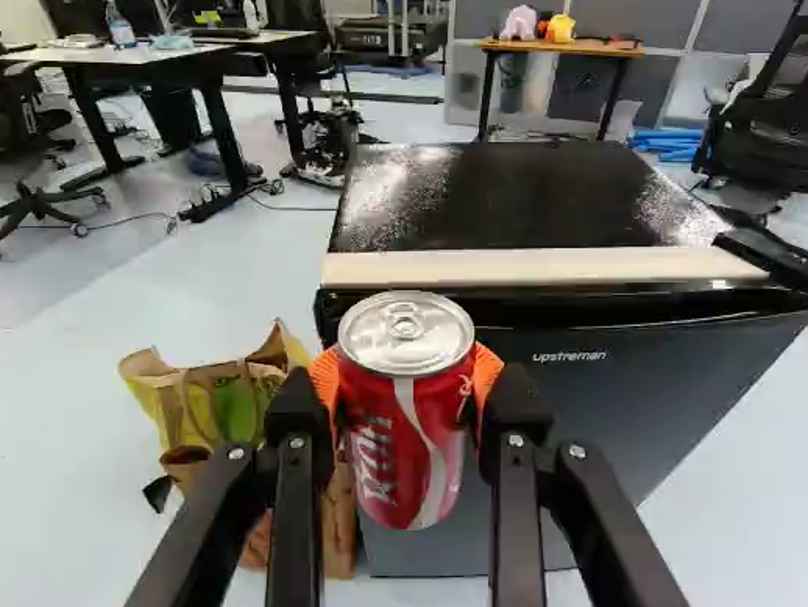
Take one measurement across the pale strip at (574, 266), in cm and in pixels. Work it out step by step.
True size ≈ 42.3 cm
Endpoints: (320, 271), (750, 264)
Size in the image = √((750 − 320)² + (271 − 264)²) = 430 px
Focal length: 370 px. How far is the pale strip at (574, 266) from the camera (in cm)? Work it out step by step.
Distance from the camera = focal length × true size / size in the image = 370 × 42.3 / 430 = 36.4 cm
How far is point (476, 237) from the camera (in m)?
0.407
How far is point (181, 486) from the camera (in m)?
0.695
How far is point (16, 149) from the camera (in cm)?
158.1
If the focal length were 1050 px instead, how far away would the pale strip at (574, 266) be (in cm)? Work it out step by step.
Distance from the camera = focal length × true size / size in the image = 1050 × 42.3 / 430 = 103.3 cm
